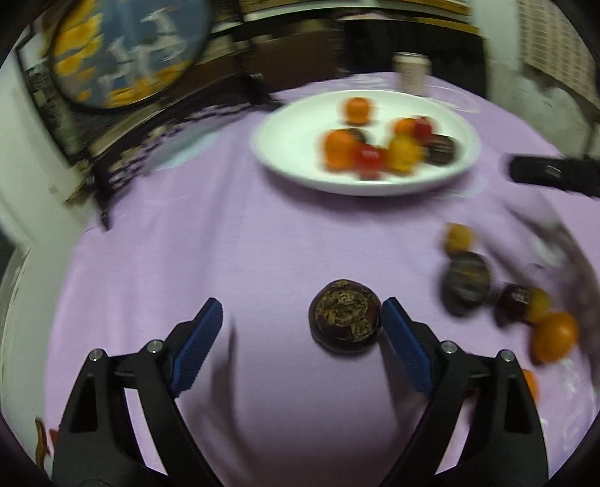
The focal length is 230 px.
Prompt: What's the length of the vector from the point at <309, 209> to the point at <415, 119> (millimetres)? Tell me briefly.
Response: Roughly 133 millimeters in a straight line.

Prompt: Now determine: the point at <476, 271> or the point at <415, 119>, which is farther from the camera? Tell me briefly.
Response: The point at <415, 119> is more distant.

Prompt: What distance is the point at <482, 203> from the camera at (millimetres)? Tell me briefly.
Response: Looks like 164 millimeters.

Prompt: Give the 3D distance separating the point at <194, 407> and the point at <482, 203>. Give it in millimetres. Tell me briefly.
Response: Just about 283 millimeters.

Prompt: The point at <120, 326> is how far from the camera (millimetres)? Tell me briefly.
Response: About 155 millimeters from the camera.

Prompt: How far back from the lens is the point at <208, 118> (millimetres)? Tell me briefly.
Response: Maybe 389 millimeters.

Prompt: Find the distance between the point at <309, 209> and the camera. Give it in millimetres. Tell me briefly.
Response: 199 millimeters from the camera.

